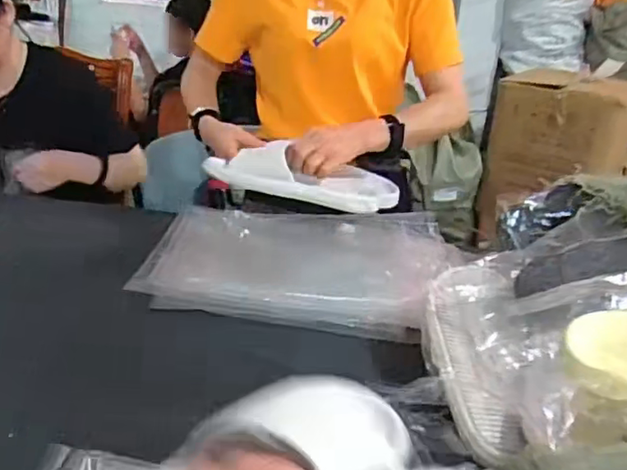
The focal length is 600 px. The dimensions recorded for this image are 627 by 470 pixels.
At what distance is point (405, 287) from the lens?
88.5 centimetres

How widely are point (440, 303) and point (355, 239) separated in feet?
0.954

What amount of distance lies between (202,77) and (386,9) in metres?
0.374

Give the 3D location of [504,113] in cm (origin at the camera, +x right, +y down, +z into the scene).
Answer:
(61.4, -39.0, 195.5)

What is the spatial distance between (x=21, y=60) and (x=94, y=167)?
278mm

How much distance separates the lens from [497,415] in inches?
24.18

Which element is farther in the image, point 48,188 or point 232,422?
point 48,188

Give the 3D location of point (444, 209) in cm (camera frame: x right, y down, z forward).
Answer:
(43.3, -8.3, 200.8)

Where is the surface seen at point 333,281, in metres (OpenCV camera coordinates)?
(0.030, 0.070, 0.910)

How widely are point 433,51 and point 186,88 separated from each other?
1.552ft

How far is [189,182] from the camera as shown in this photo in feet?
5.543

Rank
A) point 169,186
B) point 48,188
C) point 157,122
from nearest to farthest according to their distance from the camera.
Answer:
point 48,188 → point 169,186 → point 157,122

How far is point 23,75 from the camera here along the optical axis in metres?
1.284

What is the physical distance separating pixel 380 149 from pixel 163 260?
37.5 cm

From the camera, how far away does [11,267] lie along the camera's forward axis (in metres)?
0.915

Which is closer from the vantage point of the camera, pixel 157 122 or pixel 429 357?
pixel 429 357

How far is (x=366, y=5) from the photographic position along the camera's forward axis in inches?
38.38

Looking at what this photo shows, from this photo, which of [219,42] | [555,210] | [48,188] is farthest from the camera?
[48,188]

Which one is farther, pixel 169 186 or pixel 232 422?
pixel 169 186

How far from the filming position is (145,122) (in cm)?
247.6

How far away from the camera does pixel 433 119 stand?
1055mm

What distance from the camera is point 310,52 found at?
37.99 inches

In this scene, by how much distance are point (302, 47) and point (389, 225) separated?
1.105 feet
